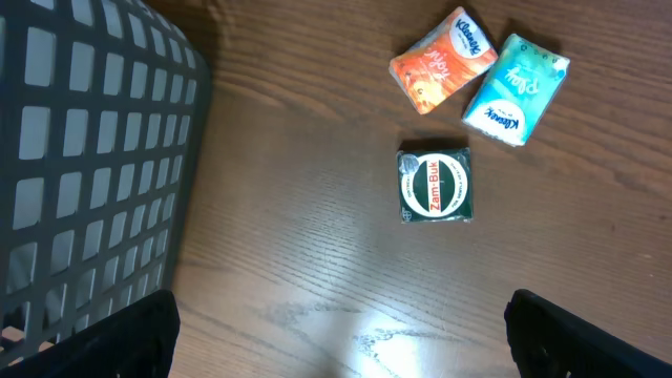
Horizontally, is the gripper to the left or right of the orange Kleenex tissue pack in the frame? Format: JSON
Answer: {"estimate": "left"}
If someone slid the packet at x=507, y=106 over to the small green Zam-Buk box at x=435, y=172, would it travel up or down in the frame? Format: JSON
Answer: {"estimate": "down"}
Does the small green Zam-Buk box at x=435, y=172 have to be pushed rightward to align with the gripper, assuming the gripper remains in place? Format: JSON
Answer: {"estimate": false}
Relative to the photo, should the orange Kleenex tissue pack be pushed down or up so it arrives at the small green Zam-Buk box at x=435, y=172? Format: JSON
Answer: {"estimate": "down"}
